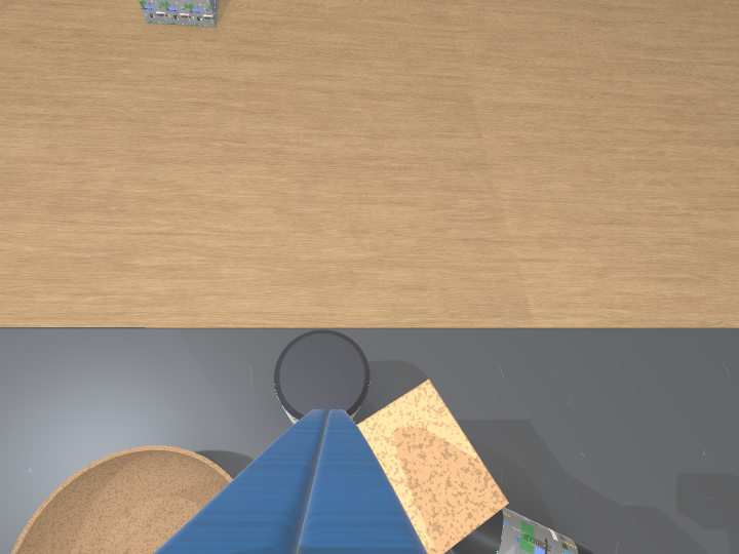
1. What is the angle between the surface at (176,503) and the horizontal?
About 0°
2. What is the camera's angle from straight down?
About 23°
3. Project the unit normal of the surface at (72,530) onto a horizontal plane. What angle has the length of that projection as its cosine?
About 39°
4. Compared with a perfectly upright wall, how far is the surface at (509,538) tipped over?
About 76°
